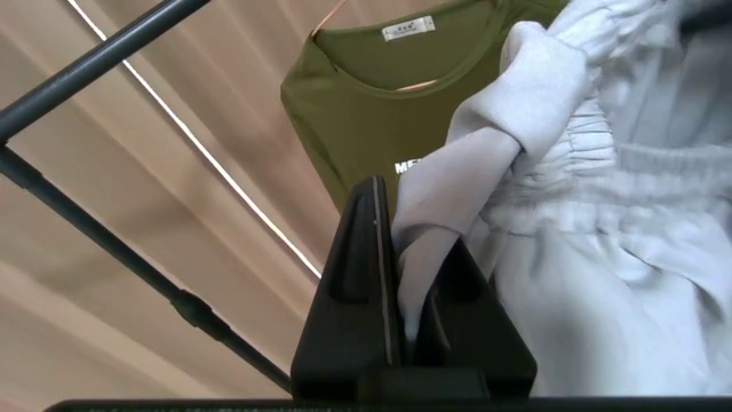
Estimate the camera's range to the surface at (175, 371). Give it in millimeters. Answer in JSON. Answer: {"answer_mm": 913}
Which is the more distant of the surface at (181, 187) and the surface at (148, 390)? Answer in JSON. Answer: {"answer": "surface at (148, 390)"}
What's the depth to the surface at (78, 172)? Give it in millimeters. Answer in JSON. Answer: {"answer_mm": 633}
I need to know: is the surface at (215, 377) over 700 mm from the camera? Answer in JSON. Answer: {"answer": true}
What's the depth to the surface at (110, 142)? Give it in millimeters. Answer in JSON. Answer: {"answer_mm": 645}
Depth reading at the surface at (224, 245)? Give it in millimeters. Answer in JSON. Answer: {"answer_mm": 813}
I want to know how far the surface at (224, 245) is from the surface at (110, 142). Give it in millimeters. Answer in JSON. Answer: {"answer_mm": 293}
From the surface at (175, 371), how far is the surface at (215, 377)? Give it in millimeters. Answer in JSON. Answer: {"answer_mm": 102}
